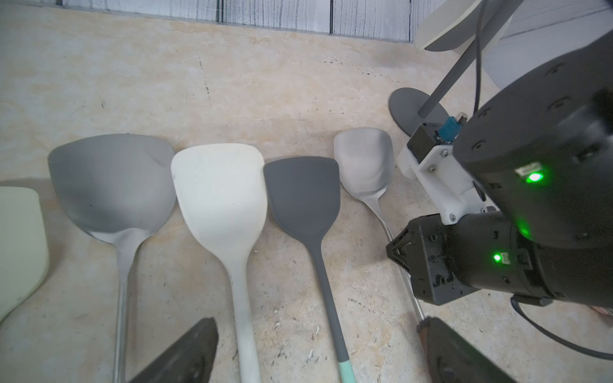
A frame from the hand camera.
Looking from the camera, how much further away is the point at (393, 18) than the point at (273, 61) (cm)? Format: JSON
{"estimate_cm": 13}
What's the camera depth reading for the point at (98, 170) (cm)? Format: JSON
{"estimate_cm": 20}
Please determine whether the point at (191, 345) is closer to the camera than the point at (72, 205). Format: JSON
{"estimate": true}
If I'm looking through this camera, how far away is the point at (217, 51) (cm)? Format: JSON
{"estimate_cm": 35}
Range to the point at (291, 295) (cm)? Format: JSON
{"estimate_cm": 23}
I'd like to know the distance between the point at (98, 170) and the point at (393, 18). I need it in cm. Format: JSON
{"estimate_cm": 63}
